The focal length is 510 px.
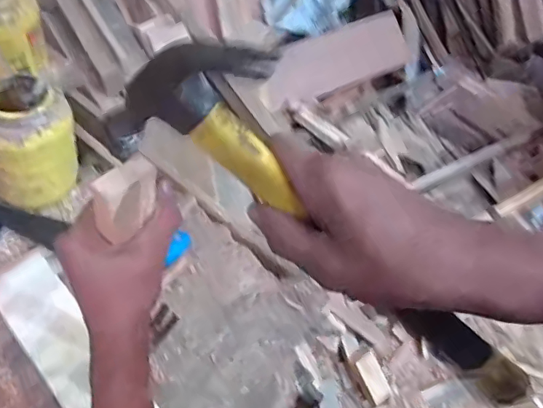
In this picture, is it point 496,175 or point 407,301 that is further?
point 496,175

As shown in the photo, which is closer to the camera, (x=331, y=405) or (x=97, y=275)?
(x=97, y=275)

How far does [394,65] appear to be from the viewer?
5.821ft

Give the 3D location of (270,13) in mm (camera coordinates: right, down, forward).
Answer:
(-4, -571, 1480)

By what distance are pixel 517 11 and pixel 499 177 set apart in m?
0.846

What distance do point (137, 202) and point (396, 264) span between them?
0.195m

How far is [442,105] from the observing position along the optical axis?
2.169 meters

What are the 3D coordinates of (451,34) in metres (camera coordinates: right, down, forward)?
(0.812, -0.772, 2.332)

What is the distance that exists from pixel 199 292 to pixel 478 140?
163.8 cm

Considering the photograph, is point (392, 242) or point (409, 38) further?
point (409, 38)

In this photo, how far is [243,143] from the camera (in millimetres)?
305

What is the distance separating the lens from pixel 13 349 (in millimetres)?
732

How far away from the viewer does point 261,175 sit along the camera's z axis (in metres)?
0.311

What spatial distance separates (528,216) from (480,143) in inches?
14.23

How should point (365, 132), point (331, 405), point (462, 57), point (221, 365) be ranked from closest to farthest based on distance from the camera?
point (221, 365) < point (331, 405) < point (365, 132) < point (462, 57)

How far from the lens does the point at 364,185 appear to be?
288 millimetres

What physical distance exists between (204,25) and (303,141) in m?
0.455

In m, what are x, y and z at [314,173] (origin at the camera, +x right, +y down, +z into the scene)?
(0.024, -0.018, 0.292)

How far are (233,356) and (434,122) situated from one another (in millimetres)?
1523

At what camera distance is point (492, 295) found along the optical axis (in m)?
0.276

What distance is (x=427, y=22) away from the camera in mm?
2293

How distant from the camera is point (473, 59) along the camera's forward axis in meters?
2.397

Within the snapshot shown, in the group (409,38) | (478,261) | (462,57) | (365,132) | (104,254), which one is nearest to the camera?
(478,261)
